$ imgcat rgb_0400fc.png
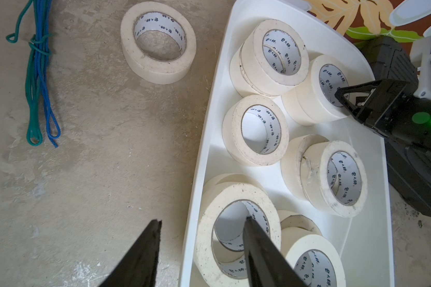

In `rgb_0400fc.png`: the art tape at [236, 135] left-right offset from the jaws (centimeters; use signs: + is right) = +4.8
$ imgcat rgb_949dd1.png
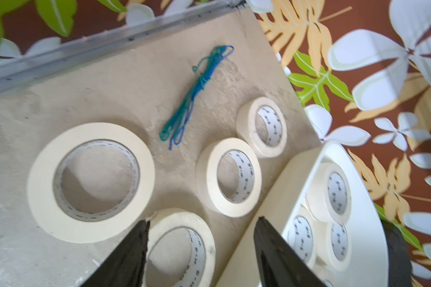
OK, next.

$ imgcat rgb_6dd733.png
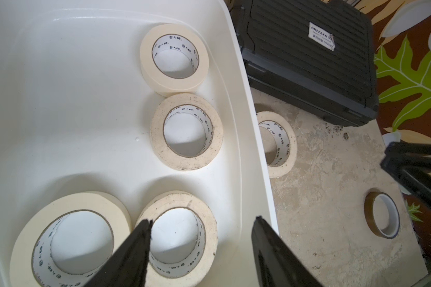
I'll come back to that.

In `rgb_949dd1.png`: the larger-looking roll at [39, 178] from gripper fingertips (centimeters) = 16.9
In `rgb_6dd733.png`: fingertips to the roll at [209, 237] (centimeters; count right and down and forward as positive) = [+0.5, +14.8, +9.5]
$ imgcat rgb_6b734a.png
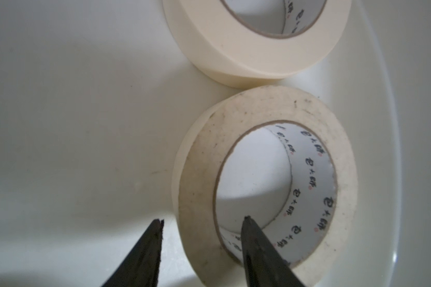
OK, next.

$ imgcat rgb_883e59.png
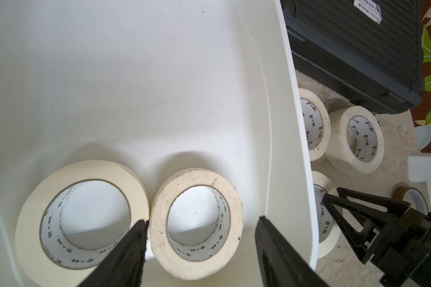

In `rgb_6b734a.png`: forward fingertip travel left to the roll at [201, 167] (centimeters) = 0.7
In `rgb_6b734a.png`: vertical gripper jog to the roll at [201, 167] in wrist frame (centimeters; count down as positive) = -3.4
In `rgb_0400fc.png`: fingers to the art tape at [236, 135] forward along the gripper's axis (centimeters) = 17.9
